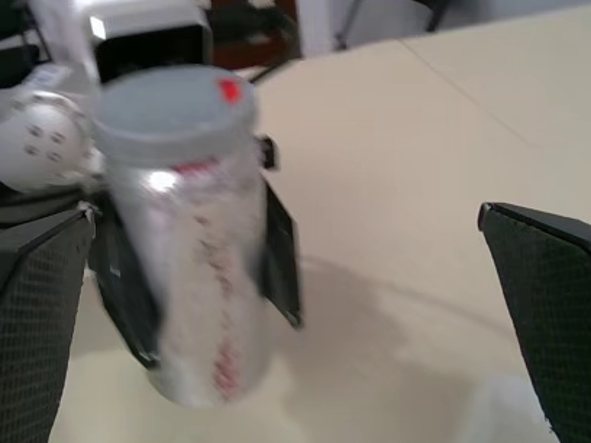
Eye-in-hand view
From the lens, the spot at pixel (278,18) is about 21.0 cm away.
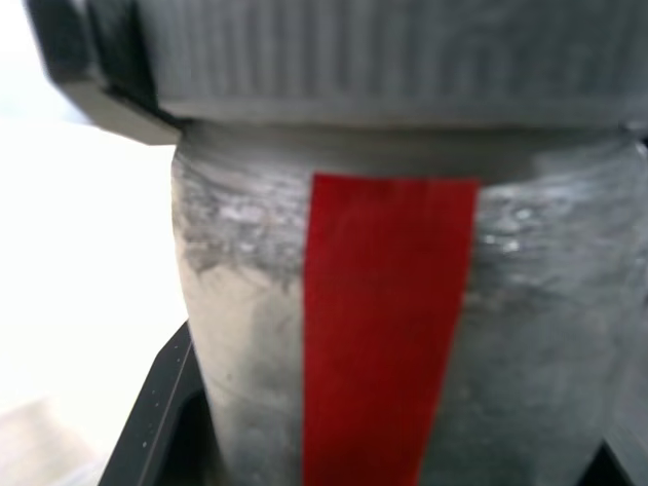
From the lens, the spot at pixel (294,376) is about 6.0 cm away.
